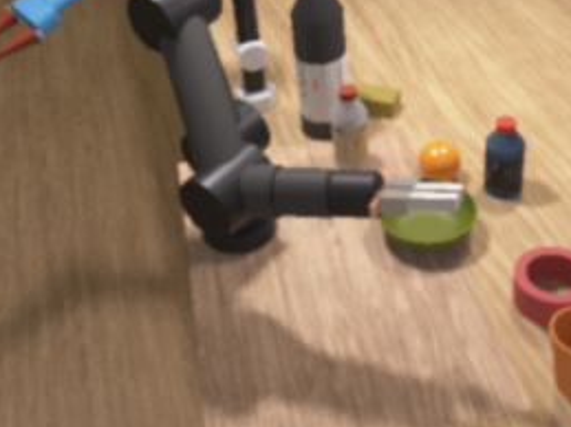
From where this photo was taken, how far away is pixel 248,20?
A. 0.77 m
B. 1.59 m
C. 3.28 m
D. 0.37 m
B. 1.59 m
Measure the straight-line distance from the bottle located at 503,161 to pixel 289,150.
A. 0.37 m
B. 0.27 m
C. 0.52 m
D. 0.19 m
A. 0.37 m
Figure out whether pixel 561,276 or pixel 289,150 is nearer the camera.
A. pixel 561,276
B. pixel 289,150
A. pixel 561,276
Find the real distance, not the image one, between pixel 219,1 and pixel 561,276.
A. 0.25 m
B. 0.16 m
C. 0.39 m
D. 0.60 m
D. 0.60 m
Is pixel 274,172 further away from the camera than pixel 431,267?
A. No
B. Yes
A. No
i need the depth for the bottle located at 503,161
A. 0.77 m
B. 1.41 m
B. 1.41 m
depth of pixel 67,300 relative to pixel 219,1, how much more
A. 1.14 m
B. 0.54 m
A. 1.14 m
